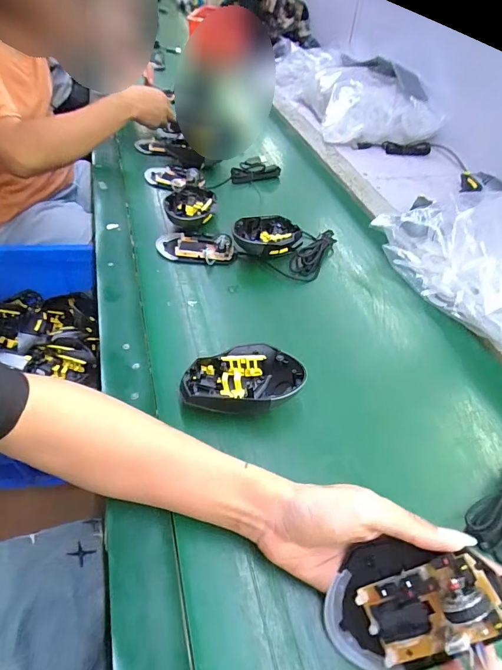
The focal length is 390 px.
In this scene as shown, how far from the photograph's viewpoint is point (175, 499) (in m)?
0.302

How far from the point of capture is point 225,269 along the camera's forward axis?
0.542m

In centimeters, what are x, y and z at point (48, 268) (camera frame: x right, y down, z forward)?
(-43.6, -14.3, 84.3)

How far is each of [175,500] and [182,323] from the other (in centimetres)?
22.2

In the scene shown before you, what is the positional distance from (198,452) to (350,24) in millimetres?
1265

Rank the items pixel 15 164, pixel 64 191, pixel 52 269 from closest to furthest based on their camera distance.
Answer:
pixel 15 164, pixel 52 269, pixel 64 191

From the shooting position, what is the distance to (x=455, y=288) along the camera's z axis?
50.5cm

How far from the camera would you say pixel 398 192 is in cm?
74.8

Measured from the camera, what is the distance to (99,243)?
1.883ft

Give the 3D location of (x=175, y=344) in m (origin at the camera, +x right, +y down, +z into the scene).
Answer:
(-0.087, 0.011, 0.450)

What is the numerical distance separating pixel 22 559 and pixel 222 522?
21.5 cm

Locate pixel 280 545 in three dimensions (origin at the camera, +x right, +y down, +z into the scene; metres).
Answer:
(0.021, 0.149, 0.279)

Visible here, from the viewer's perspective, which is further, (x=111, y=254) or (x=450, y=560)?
(x=111, y=254)

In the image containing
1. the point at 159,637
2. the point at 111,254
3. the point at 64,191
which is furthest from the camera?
the point at 64,191

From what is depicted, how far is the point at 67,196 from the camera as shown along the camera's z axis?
95.7cm

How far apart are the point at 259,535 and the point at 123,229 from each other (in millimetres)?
471

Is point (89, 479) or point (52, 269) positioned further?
point (52, 269)

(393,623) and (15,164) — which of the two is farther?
(15,164)

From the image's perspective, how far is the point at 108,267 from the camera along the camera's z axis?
529 millimetres

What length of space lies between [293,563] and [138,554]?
4.60 inches

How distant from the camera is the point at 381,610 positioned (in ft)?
0.830

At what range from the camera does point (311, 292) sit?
1.716 feet

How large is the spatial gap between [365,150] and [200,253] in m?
0.514
